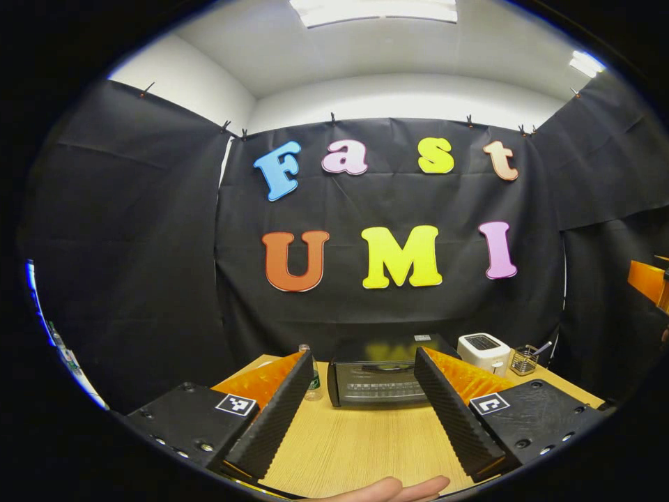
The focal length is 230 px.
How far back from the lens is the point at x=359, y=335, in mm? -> It's about 859 millimetres away.
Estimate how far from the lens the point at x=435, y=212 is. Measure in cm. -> 90.1 centimetres from the camera.
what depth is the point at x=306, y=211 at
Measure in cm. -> I'd say 98.8 centimetres.
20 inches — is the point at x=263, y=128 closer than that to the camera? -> No.
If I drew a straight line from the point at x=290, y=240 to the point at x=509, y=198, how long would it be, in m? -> Roughly 1.058 metres.
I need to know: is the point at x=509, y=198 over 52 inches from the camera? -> No.
